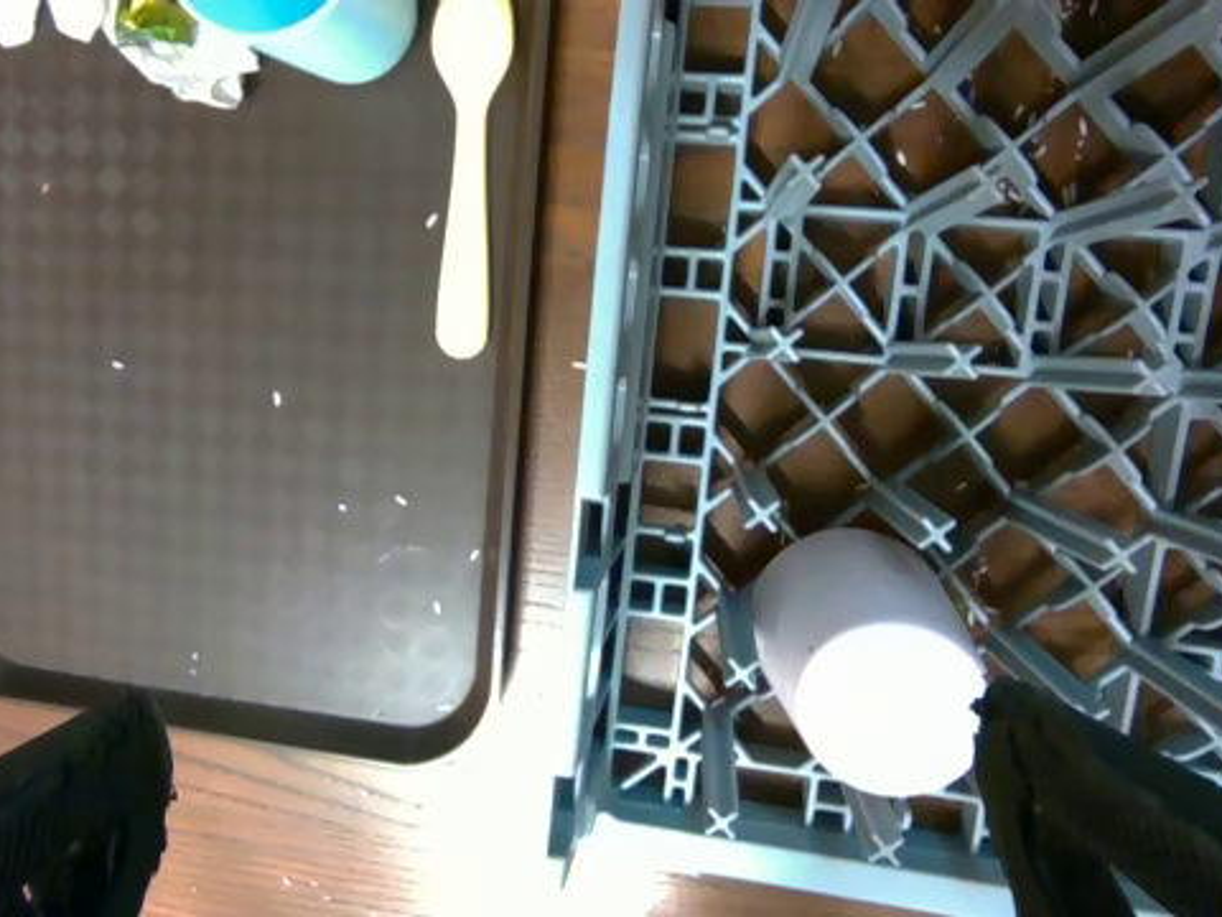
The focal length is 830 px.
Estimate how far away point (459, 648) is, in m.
0.380
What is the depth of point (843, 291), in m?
0.317
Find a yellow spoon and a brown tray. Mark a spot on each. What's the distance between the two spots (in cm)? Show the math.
Yellow spoon: at (487, 47), depth ≈ 33.8 cm
Brown tray: at (220, 457), depth ≈ 38.8 cm
Gap across the image ≈ 21.3 cm
Depth gap = 38.8 - 33.8 = 5.0 cm
Total distance = √(gap across the image² + depth gap²) = √(21.3² + 5.0²) = 21.9 cm
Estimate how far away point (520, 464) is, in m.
0.365
